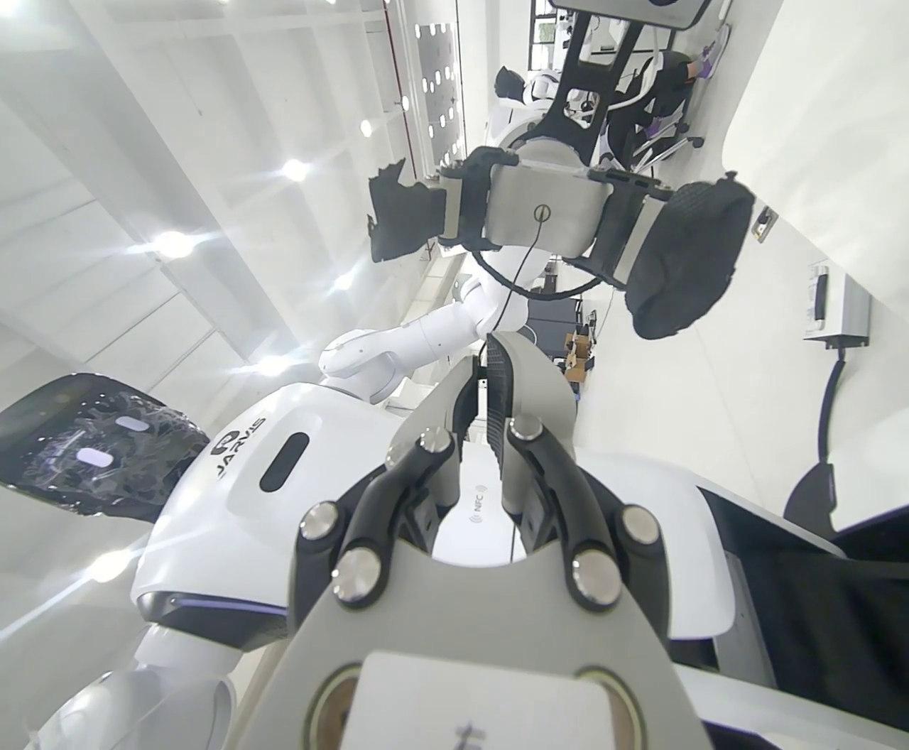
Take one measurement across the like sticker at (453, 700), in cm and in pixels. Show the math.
Real size ≈ 3.8 cm
Edge pixels: (353, 700), (611, 700)
Apparent size = 611 − 353 = 258 px
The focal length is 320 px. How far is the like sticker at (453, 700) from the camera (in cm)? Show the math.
Distance = focal length × real size ÷ apparent size = 320 × 3.8 ÷ 258 = 4.7 cm
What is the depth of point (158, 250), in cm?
325.2
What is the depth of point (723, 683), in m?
0.284
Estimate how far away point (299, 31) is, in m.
4.035
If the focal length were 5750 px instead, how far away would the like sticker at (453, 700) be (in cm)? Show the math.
Distance = focal length × real size ÷ apparent size = 5750 × 3.8 ÷ 258 = 84.7 cm
